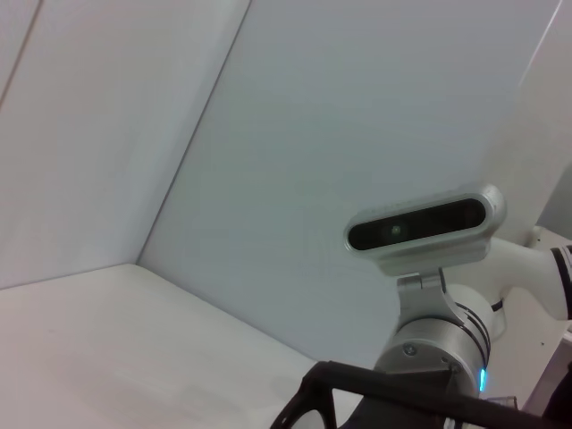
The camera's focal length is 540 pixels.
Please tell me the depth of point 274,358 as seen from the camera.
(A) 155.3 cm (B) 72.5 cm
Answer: (B) 72.5 cm
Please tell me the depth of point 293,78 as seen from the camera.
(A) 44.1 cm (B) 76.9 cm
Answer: (B) 76.9 cm
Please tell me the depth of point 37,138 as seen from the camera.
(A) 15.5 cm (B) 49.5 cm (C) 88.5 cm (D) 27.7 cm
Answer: (B) 49.5 cm
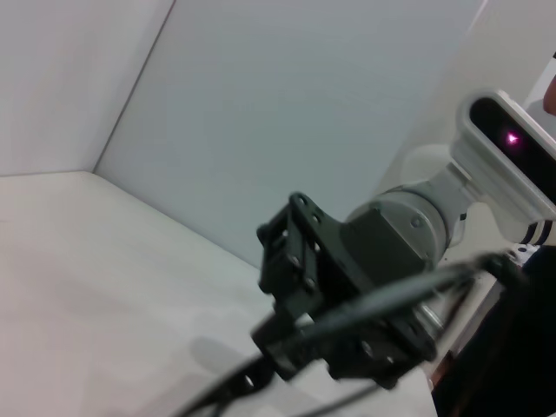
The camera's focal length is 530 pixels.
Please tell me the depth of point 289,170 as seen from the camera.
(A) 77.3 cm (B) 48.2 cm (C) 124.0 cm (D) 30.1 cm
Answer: (A) 77.3 cm
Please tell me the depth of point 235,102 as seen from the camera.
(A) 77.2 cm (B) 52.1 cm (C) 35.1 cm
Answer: (A) 77.2 cm
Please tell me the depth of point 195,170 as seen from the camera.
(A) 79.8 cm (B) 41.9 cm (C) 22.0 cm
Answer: (A) 79.8 cm
